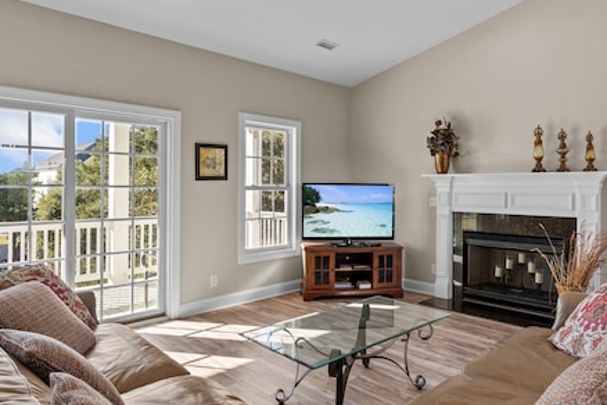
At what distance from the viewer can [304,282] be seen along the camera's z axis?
5157mm

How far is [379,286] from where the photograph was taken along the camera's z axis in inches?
207

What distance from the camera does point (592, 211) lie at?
13.2 feet

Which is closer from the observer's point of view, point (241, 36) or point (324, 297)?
point (241, 36)

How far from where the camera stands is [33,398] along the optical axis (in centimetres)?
125

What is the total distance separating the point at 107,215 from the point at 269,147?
76.7 inches

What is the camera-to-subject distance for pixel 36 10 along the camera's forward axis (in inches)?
141

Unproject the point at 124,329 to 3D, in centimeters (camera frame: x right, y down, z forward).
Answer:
(-102, 72, 272)

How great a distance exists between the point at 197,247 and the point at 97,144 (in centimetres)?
132

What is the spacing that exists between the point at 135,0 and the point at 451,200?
3.61 metres

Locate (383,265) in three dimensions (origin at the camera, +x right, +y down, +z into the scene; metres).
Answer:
(0.92, 0.72, 5.26)

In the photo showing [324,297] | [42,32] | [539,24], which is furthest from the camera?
[324,297]

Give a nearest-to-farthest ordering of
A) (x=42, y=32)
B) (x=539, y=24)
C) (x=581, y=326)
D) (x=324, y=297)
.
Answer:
(x=581, y=326) < (x=42, y=32) < (x=539, y=24) < (x=324, y=297)

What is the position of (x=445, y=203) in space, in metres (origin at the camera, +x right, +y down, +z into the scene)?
(1.59, 0.01, 5.06)

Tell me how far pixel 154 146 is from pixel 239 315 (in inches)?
71.5

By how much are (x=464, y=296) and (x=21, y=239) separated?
4.19 m

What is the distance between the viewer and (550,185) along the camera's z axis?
426cm

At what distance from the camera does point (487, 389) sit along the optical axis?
76.9 inches

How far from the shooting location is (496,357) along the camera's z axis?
7.38 feet

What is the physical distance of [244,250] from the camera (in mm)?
5087

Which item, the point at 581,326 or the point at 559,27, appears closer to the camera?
the point at 581,326

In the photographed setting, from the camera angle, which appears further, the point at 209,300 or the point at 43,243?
the point at 209,300

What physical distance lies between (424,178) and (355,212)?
3.04ft
